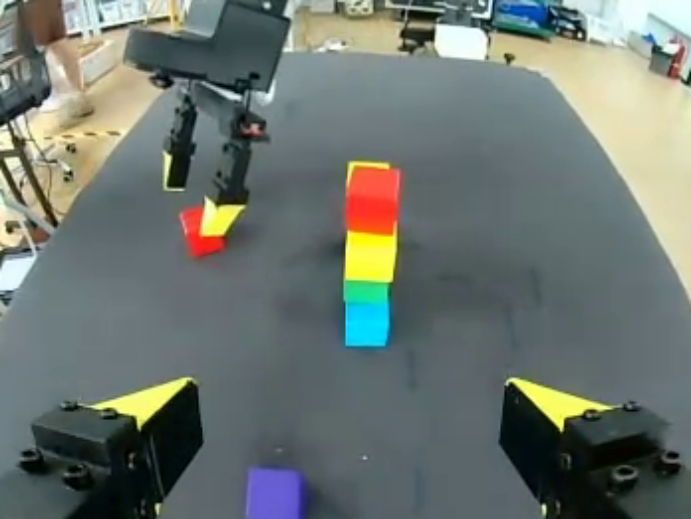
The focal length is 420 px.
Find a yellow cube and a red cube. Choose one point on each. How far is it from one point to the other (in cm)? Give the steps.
Yellow cube: at (368, 253), depth: about 25.9 cm
Red cube: at (374, 187), depth: about 24.4 cm
Offset in the image plane: about 3.9 cm
Depth offset = 25.9 - 24.4 = 1.5 cm
Straight-line distance = sqrt(offset in the image plane^2 + depth offset^2) = sqrt(3.9^2 + 1.5^2) = 4.2 cm
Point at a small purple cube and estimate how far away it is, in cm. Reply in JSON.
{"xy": [276, 490], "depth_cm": 19.8}
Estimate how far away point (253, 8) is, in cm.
25.5
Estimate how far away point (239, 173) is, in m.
0.289
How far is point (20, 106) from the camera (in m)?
1.277
